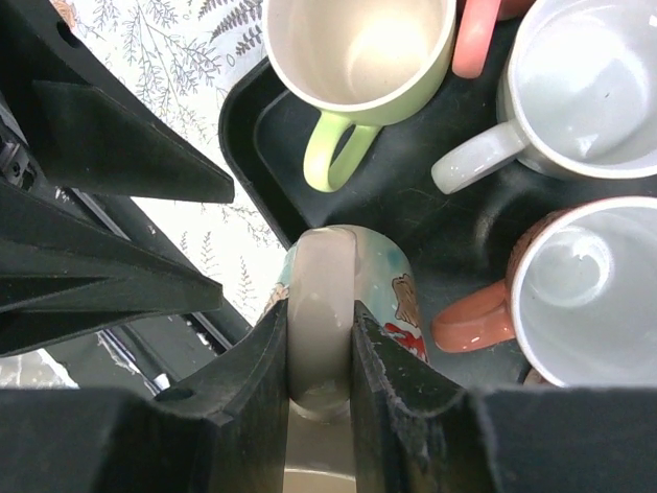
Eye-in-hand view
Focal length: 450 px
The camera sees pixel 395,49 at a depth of 27.3 centimetres.
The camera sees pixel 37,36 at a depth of 13.6 centimetres.
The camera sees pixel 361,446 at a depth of 10.3 centimetres.
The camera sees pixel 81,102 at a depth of 15.1 centimetres.
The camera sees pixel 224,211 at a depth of 32.5 centimetres.
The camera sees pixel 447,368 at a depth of 29.1 centimetres.
